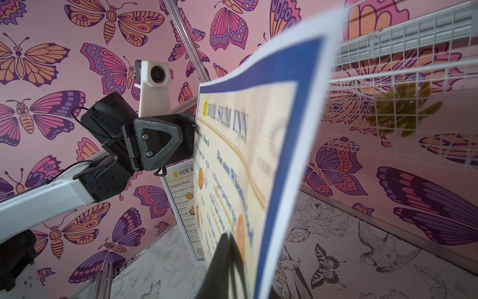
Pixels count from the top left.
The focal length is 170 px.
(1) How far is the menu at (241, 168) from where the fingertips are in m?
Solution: 0.044 m
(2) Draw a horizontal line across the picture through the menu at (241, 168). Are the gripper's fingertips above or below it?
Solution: below
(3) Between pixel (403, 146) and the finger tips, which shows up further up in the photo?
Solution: pixel (403, 146)
